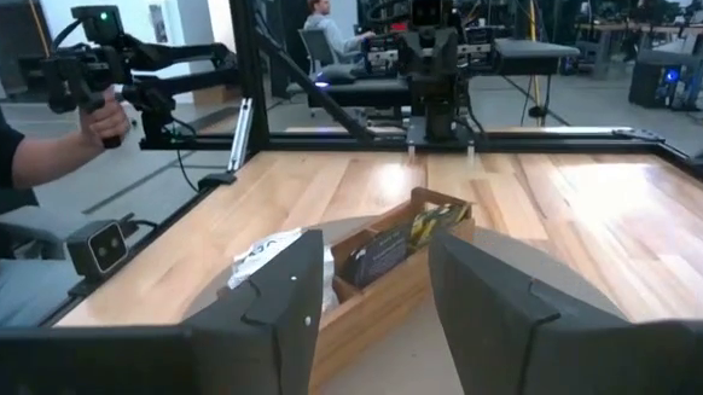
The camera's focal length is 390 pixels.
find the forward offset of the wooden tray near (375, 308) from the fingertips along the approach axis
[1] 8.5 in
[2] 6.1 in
[2]
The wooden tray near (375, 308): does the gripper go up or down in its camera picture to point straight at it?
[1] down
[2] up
[1]
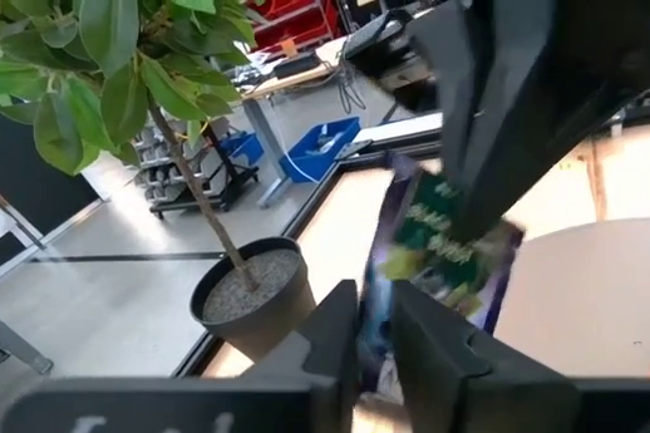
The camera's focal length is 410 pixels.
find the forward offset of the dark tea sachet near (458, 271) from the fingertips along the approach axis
0.6 in.
